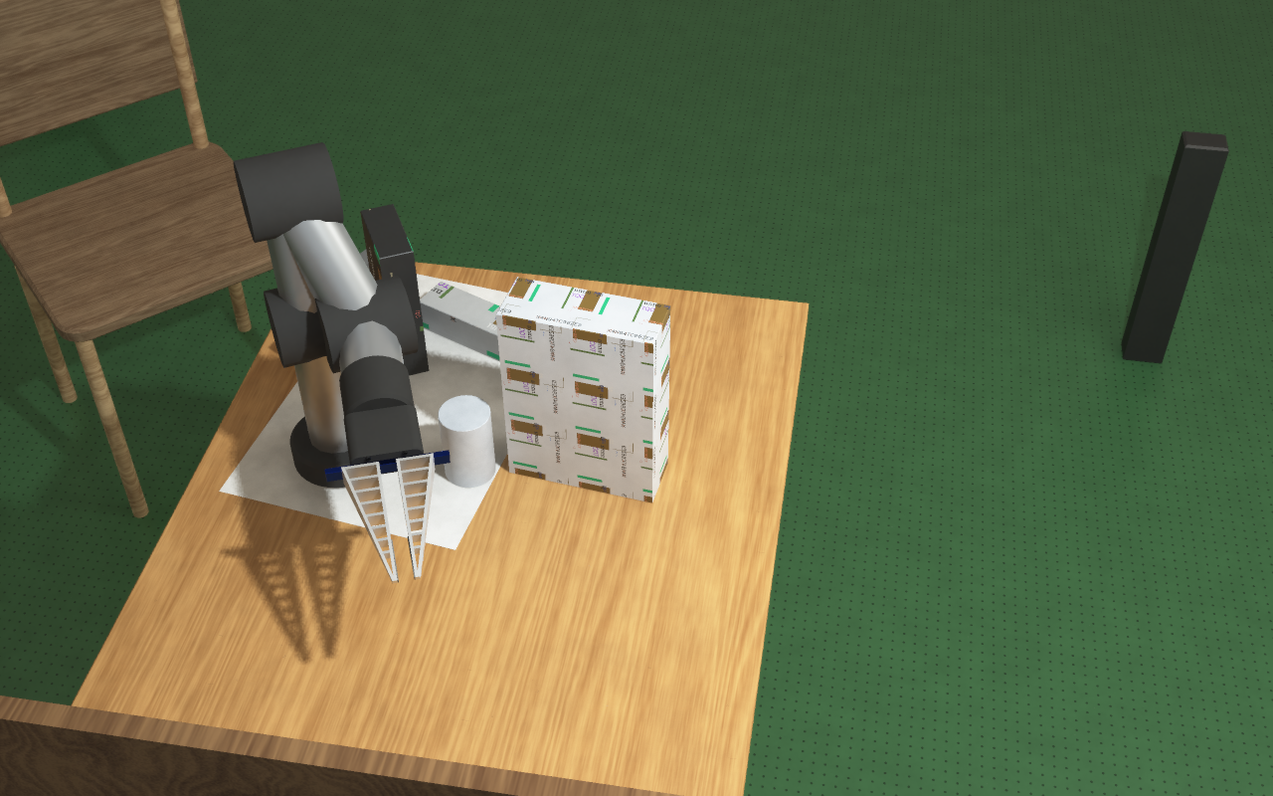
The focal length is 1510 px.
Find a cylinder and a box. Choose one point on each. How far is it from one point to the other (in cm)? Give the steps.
Cylinder: at (467, 441), depth ≈ 158.9 cm
Box: at (585, 387), depth ≈ 153.2 cm
Gap across the image ≈ 13.8 cm
Depth gap = 158.9 − 153.2 = 5.7 cm
Straight-line distance = √(gap across the image² + depth gap²) = √(13.8² + 5.7²) = 14.9 cm
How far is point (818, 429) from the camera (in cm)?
297.0
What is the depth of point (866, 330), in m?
3.187
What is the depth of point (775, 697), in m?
2.505
